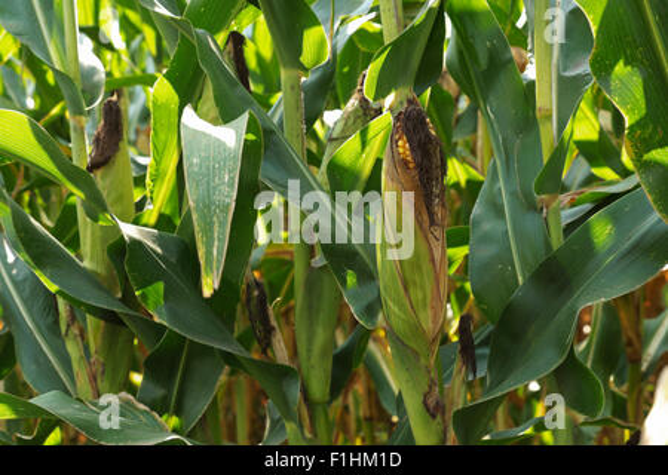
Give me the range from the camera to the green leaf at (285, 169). 1156 millimeters
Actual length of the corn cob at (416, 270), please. 321 millimeters
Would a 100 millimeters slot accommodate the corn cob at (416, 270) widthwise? yes
